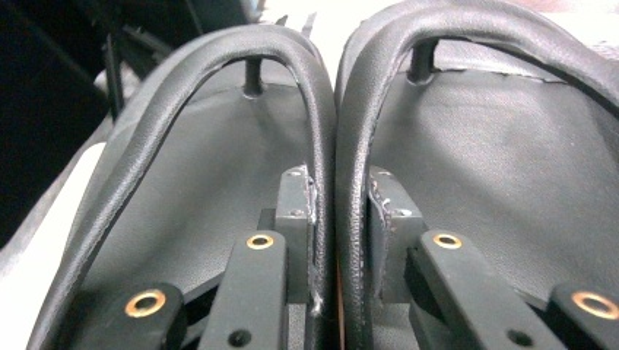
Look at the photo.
Operator: If you stretched a string from pixel x=28, y=234 straight to pixel x=25, y=333, how long would it be in centimetres?
Robot: About 94.6 cm.
Operator: Report the depth value at pixel x=168, y=50. Report lengths in centimetres.
Robot: About 119.8 cm.
Operator: In this picture, how far from the camera is pixel x=28, y=234 in centimetres?
Robot: About 102.6 cm.
Operator: From pixel x=409, y=283, how far is pixel x=64, y=178 in centimetres?
Robot: About 133.2 cm.
Operator: Could you check which is nearer to the camera, pixel x=25, y=333 or pixel x=424, y=296?
Robot: Pixel x=424, y=296.
Operator: Please report the distance between the lens and pixel x=64, y=178. Report lengths in centimetres.
Robot: About 108.7 cm.
